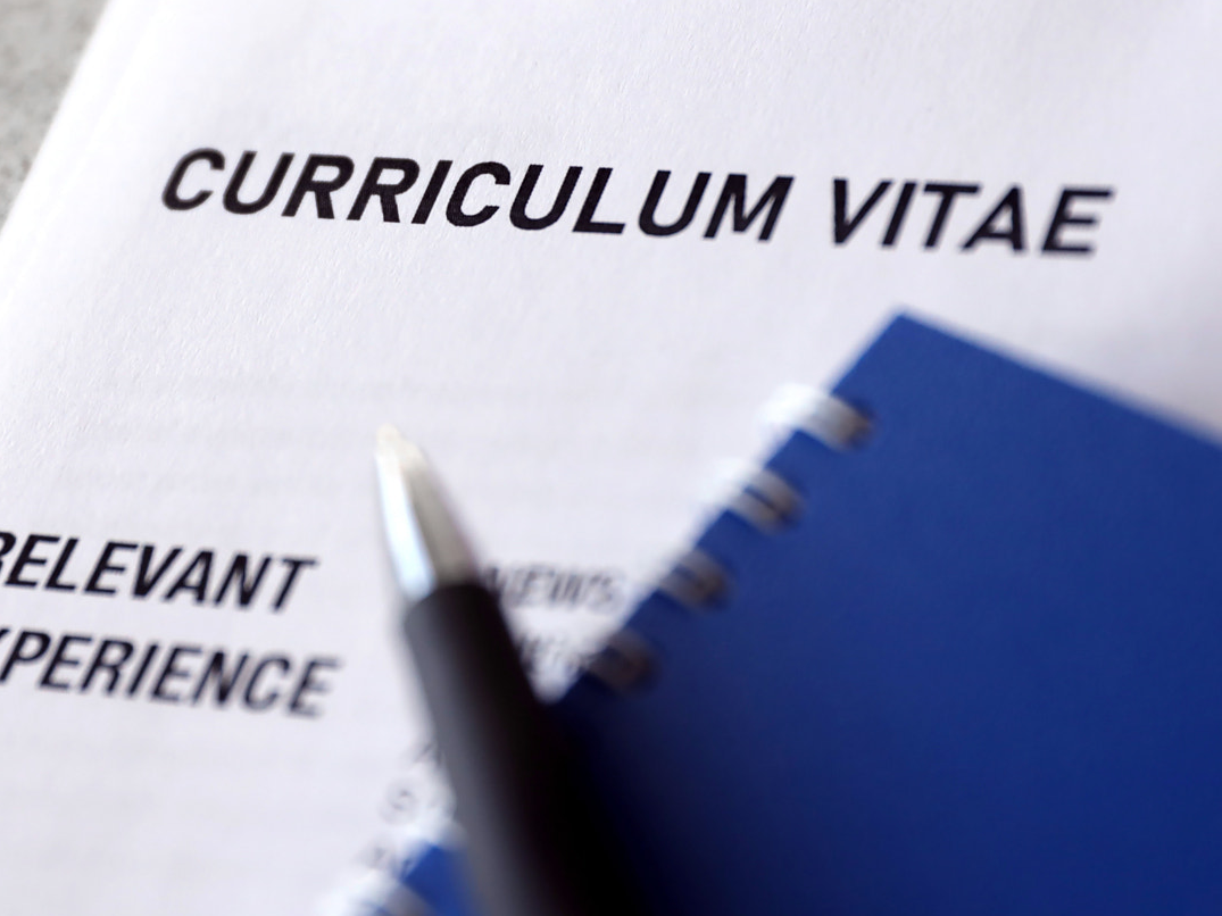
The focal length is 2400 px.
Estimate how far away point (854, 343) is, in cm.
20.3
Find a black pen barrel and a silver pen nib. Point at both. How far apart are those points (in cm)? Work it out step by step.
Black pen barrel: at (515, 792), depth ≈ 17.6 cm
Silver pen nib: at (420, 521), depth ≈ 19.2 cm
Difference in the image plane ≈ 2.0 cm
Depth difference = 19.2 - 17.6 = 1.6 cm
Straight-line distance = √(difference in the image plane² + depth difference²) = √(2.0² + 1.6²) = 2.6 cm
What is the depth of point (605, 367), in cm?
21.0
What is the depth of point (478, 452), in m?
0.209
